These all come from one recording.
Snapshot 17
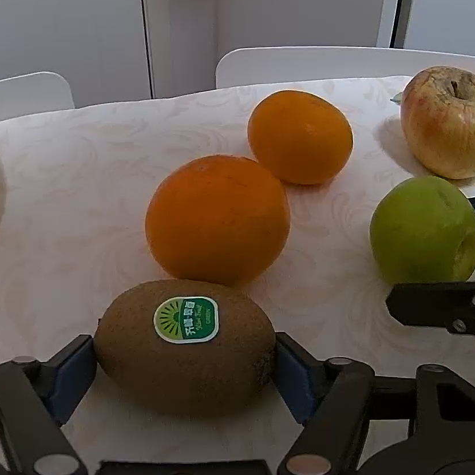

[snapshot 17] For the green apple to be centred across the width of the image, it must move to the left.
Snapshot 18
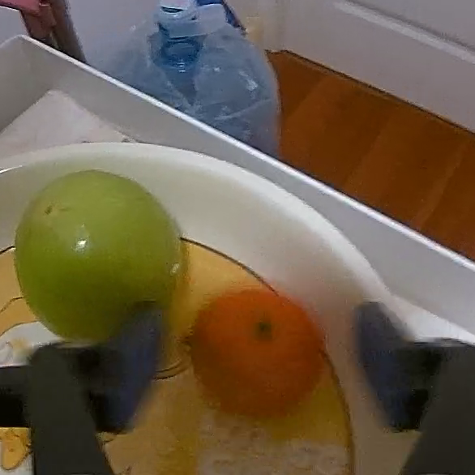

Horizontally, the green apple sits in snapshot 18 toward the left.
